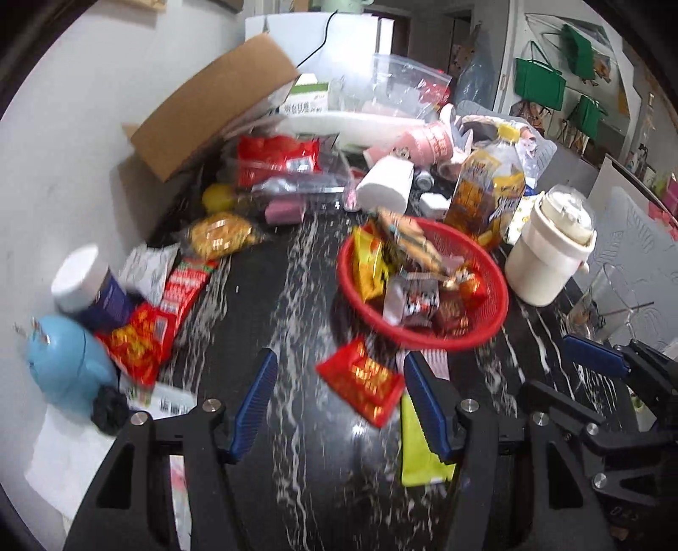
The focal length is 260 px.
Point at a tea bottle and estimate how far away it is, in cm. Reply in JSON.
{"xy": [483, 196], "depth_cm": 27.5}
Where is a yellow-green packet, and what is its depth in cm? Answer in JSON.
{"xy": [419, 458], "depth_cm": 17.3}
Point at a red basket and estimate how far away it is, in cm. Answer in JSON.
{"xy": [487, 330], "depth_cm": 19.8}
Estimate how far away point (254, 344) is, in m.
0.246
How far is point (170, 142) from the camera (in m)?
0.241
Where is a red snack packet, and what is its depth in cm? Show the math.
Location: (361, 382)
Edges: (345, 401), (380, 363)
Apparent span = √((380 − 345)² + (401 − 363)²) = 52 px
Actual span ≈ 4.4 cm
Distance from the camera = focal length × actual span ÷ apparent span = 260 × 4.4 ÷ 52 = 22.0 cm
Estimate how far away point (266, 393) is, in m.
0.099
